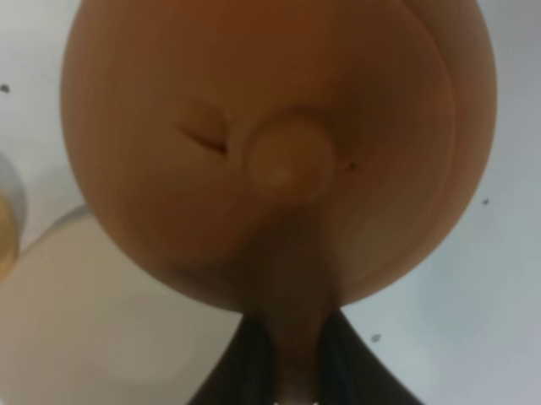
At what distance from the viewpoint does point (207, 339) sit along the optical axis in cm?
21.8

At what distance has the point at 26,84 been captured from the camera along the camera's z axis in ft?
0.614

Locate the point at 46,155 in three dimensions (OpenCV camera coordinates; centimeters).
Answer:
(-8.3, -1.9, 19.1)

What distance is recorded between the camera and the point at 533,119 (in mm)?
212

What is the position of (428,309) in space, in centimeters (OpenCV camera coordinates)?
(7.0, 4.6, 22.6)

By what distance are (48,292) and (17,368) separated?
3.5cm

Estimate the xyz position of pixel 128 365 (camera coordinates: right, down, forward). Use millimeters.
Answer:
(-59, 67, 215)

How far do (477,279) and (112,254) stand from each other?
156 millimetres

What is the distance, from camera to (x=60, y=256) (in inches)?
7.88

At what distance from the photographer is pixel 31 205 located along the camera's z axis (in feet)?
0.636

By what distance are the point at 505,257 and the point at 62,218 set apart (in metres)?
0.187

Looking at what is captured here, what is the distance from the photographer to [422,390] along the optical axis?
23.9 centimetres

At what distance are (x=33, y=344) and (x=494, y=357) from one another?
0.664 feet

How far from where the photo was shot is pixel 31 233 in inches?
7.73

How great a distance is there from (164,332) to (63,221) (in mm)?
61

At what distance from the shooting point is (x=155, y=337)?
0.214 meters

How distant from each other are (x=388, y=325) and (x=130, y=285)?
11.2cm

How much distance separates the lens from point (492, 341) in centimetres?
23.5
